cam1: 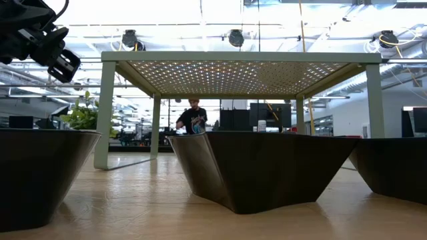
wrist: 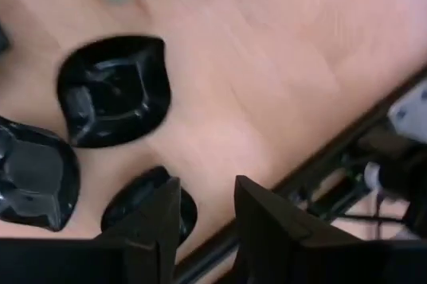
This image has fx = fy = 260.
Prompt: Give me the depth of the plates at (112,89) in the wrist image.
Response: about 7.4 inches

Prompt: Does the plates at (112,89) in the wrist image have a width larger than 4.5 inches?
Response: no

